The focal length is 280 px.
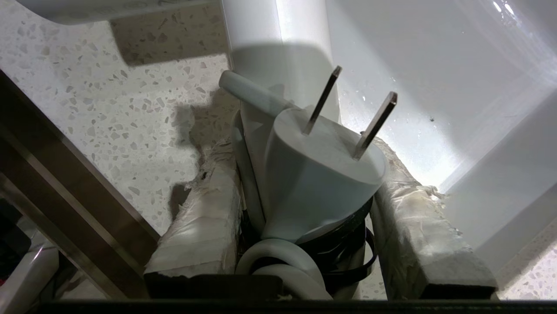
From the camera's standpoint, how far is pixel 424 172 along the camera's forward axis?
31.8 centimetres

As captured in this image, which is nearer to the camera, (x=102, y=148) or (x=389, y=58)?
(x=102, y=148)

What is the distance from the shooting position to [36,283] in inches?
28.75

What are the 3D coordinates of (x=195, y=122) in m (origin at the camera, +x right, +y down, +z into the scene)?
(-0.051, -0.022, 0.170)

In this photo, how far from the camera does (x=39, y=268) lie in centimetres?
71.8

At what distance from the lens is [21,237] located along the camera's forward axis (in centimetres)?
70.8

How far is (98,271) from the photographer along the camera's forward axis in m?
0.550

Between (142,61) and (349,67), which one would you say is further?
(349,67)

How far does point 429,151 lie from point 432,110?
0.048 meters

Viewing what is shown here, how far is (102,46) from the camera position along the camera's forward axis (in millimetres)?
160

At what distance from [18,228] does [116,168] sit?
80.2 centimetres

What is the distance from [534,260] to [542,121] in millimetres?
181

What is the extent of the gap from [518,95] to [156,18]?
1.272 feet

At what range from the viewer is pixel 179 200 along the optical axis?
171 millimetres

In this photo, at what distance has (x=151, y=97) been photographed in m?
0.165

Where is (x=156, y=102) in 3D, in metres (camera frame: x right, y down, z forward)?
(-0.074, -0.033, 0.166)
